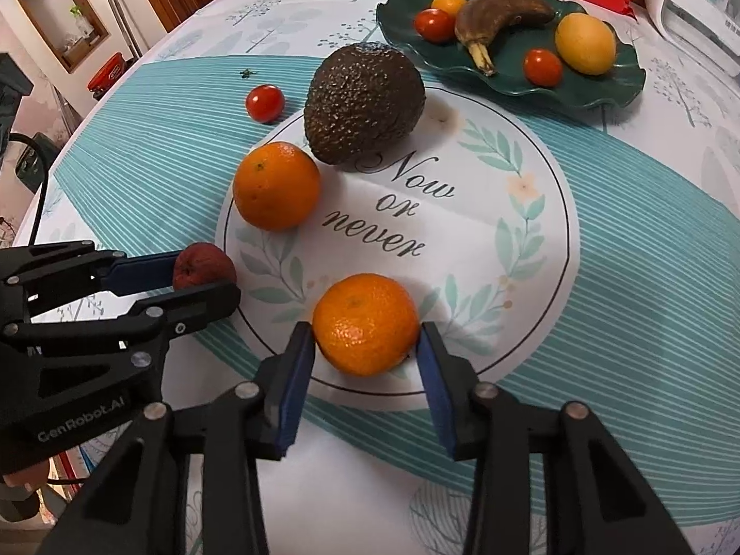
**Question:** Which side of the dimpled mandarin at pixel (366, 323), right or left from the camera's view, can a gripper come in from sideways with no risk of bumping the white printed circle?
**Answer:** left

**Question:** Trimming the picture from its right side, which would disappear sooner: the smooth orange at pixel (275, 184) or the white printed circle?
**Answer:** the white printed circle

